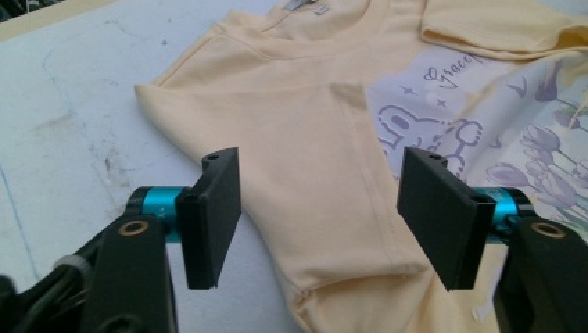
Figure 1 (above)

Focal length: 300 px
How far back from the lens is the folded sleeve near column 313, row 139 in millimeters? The depth is 201 mm.
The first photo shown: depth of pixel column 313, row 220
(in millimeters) Roughly 170 mm.
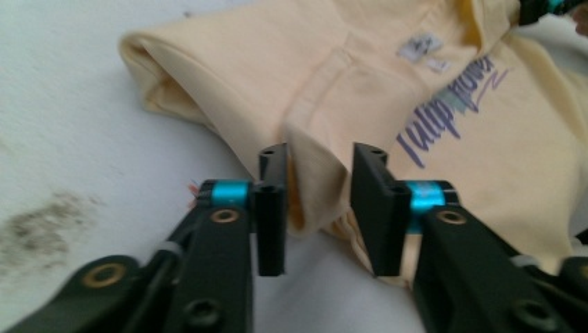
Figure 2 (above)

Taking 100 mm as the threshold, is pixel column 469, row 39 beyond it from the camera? yep
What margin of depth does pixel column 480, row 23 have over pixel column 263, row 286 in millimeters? That's about 143 mm.
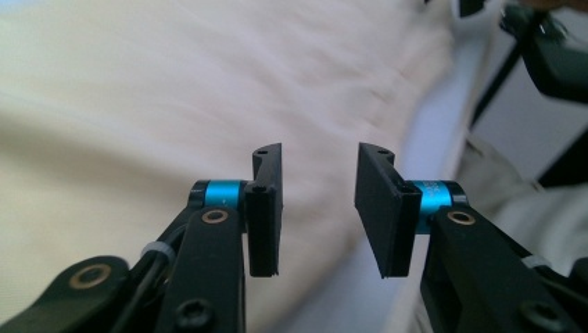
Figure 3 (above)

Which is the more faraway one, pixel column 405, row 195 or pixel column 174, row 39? Pixel column 174, row 39 sits farther back.
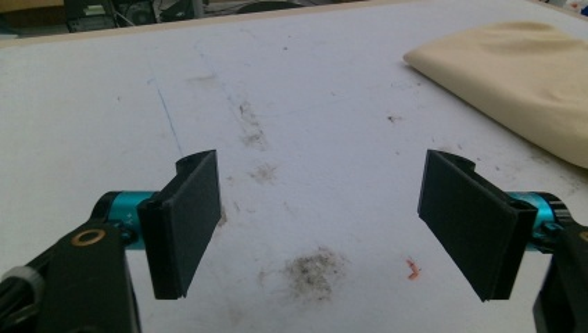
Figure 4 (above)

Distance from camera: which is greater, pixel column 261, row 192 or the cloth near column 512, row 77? The more distant is the cloth near column 512, row 77.
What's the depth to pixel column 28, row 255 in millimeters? Its depth is about 153 mm.
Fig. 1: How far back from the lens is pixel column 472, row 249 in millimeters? I'd say 73 mm.
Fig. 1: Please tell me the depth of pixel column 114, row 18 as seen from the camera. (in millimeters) It's roughly 288 mm from the lens.
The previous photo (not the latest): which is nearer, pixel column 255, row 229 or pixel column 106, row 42 I'd say pixel column 255, row 229.
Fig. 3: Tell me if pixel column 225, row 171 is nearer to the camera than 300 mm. yep
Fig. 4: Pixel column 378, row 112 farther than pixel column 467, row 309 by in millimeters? It's 114 mm farther away.
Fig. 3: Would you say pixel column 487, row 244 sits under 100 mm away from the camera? yep
